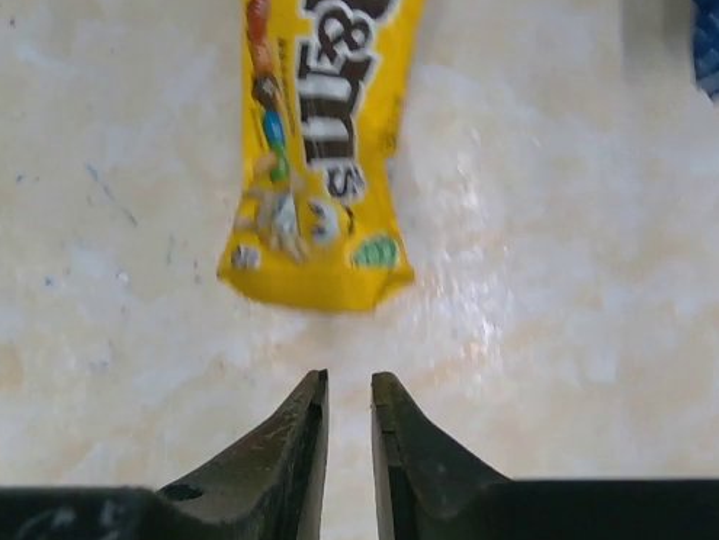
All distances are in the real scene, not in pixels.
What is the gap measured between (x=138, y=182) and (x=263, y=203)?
0.045m

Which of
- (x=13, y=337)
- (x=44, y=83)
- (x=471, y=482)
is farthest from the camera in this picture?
(x=13, y=337)

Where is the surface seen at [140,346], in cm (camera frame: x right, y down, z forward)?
(-7.9, 2.8, 20.5)

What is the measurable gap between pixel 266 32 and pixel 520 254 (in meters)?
0.110

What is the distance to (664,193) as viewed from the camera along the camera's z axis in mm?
198

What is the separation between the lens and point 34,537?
0.031 m

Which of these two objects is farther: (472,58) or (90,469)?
(90,469)

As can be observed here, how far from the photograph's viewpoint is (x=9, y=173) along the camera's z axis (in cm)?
18.8

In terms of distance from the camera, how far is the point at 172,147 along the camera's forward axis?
188mm

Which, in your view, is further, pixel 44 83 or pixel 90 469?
pixel 90 469

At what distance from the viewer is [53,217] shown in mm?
192

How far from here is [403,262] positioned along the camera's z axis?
0.179 meters

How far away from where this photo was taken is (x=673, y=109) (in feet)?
0.625

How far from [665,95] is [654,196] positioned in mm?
33

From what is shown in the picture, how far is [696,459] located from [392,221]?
0.539 feet

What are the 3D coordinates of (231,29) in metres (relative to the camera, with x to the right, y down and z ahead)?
(-0.039, -0.074, 0.180)

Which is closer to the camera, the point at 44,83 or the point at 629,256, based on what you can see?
the point at 44,83

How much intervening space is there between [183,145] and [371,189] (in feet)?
0.211

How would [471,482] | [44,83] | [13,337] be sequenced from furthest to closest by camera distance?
[13,337]
[44,83]
[471,482]

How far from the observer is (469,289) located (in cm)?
20.4

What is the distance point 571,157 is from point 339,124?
0.272 feet

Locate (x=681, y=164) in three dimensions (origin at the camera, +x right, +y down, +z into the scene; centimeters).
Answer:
(11.1, -3.6, 19.5)

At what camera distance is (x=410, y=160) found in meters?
0.192
